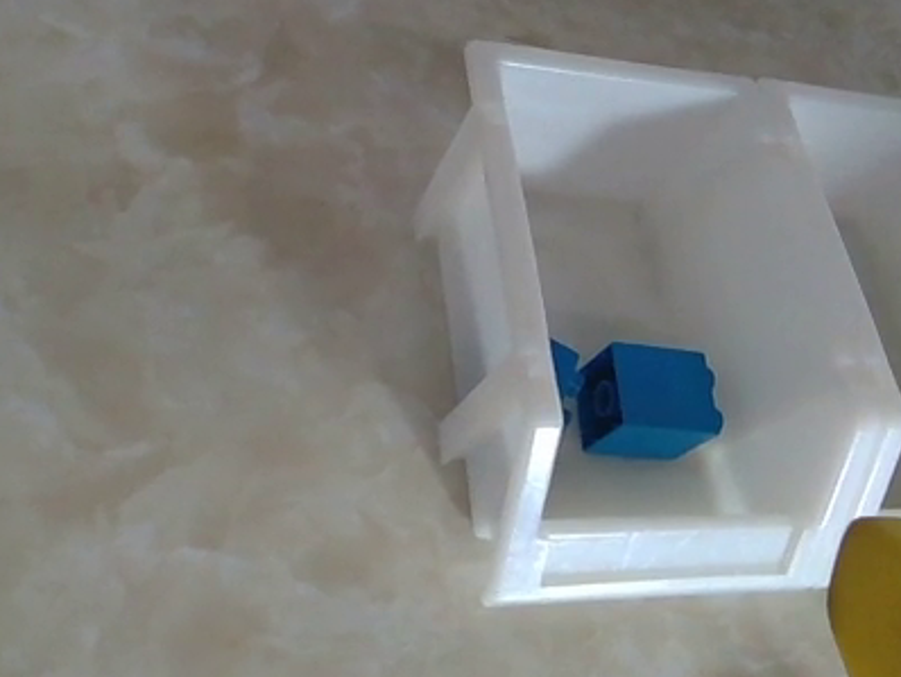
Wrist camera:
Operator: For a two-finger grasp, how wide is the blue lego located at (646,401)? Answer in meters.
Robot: 0.047
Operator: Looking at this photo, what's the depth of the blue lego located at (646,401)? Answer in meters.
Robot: 0.311
